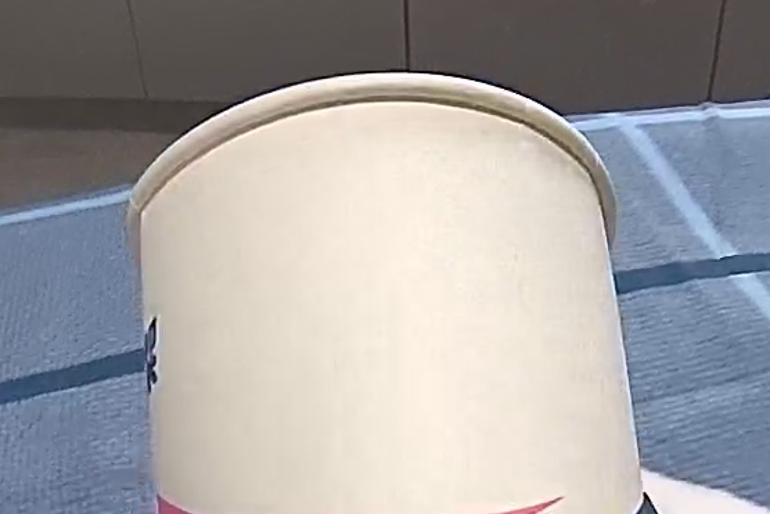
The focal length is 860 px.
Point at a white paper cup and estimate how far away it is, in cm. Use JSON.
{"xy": [391, 417], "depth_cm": 8.2}
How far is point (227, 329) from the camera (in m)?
0.090
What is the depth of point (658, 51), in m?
1.083
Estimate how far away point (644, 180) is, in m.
0.345
